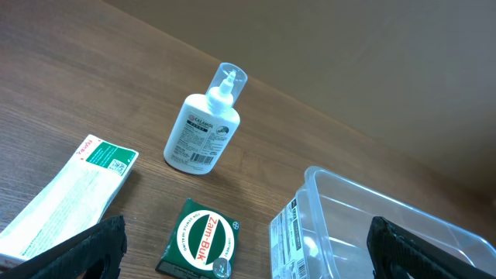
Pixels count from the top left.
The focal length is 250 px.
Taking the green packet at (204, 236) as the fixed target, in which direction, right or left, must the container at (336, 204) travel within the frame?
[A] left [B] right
[A] left
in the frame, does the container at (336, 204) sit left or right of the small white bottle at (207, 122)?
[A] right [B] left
[A] right
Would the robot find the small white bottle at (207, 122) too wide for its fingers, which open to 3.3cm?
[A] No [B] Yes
[B] Yes
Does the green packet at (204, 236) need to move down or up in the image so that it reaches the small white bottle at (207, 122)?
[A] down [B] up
[B] up
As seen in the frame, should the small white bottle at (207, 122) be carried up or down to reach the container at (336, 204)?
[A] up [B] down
[B] down
